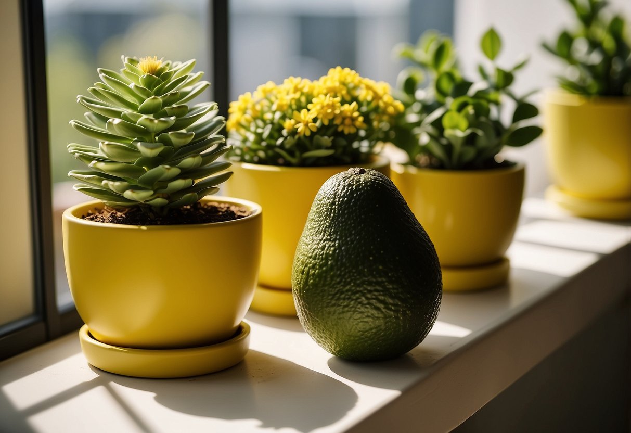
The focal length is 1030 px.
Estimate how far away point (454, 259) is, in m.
0.756
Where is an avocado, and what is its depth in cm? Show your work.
Pixel: (366, 270)
Edges: (352, 168), (377, 359)
Apparent size = √((377 − 352)² + (359 − 168)²) = 193 px
Physical size ≈ 10.9 cm
Depth = focal length × physical size ÷ apparent size = 1030 × 10.9 ÷ 193 = 58.2 cm
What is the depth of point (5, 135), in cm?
62.1
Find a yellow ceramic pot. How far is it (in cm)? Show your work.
Pixel: (162, 278)
Edges: (68, 280), (256, 276)
Apparent size = √((256 − 68)² + (280 − 276)²) = 188 px
Physical size ≈ 10.6 cm
Depth = focal length × physical size ÷ apparent size = 1030 × 10.6 ÷ 188 = 58.1 cm
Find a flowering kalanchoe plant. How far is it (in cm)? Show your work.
Pixel: (311, 121)
Edges: (228, 132), (402, 108)
Apparent size = √((402 − 228)² + (132 − 108)²) = 176 px
Physical size ≈ 11.8 cm
Depth = focal length × physical size ÷ apparent size = 1030 × 11.8 ÷ 176 = 69.1 cm
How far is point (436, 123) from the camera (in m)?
0.757
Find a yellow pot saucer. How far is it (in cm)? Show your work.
Pixel: (166, 357)
Edges: (86, 358), (246, 352)
Apparent size = √((246 − 86)² + (358 − 352)²) = 160 px
Physical size ≈ 9.3 cm
Depth = focal length × physical size ÷ apparent size = 1030 × 9.3 ÷ 160 = 59.9 cm
